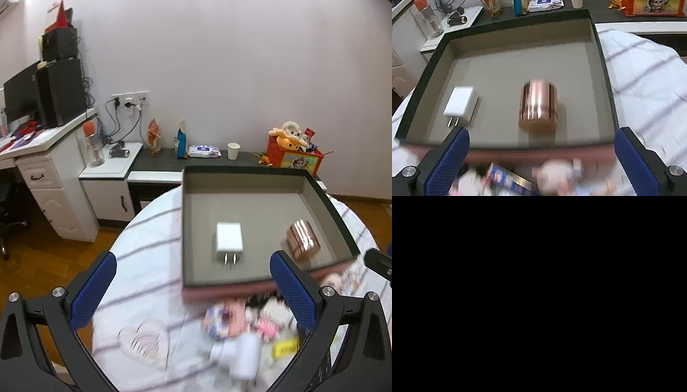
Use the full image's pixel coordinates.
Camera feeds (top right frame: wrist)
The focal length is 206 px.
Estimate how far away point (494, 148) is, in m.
0.193
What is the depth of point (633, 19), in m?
0.884
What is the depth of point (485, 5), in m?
1.213
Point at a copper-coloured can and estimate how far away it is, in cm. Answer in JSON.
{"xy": [539, 106], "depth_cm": 22.5}
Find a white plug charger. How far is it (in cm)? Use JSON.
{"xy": [459, 102], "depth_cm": 27.9}
